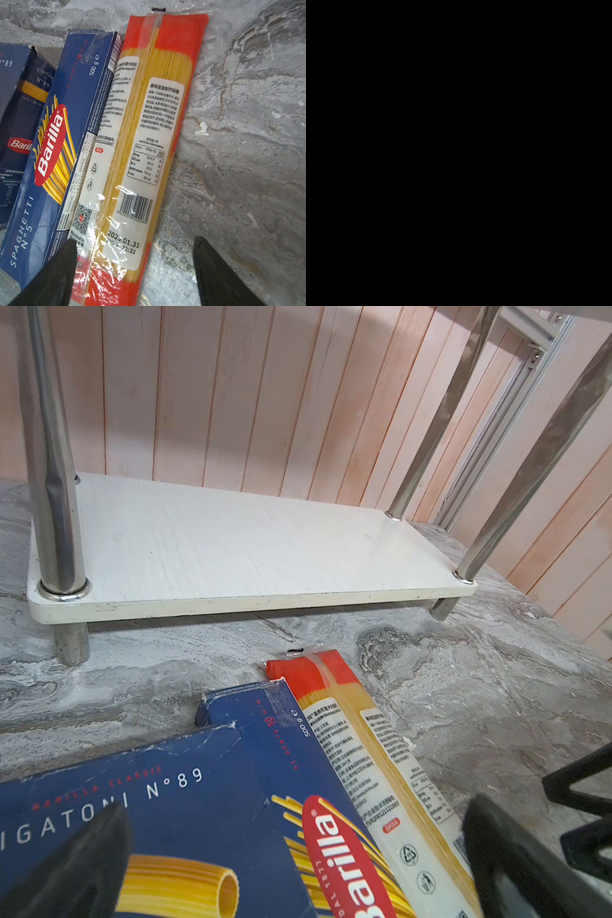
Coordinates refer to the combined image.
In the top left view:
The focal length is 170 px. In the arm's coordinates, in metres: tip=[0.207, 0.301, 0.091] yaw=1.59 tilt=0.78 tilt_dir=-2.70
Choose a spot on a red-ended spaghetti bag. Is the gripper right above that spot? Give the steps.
Red-ended spaghetti bag: at (148, 133)
Going straight down, the gripper lands at: (161, 223)
Offset right in the picture ≈ -0.002 m
Offset up in the picture ≈ 0.078 m
Picture right, in the arm's axes = (cos(yaw), sin(yaw)) = (cos(1.59), sin(1.59)) = (-0.019, 1.000)
Picture up, in the arm's axes = (-sin(yaw), cos(yaw)) = (-1.000, -0.019)
Move = offset right × picture right + offset up × picture up = -0.002 × (-0.019, 1.000) + 0.078 × (-1.000, -0.019) = (-0.078, -0.003) m
New position = tip + move = (0.207, 0.301) + (-0.078, -0.003) = (0.129, 0.298) m
Distance to move = √((-0.078)² + (-0.003)²) = 0.078 m
Lined up (within 0.02 m)? 0.078 ≥ 0.02, so no
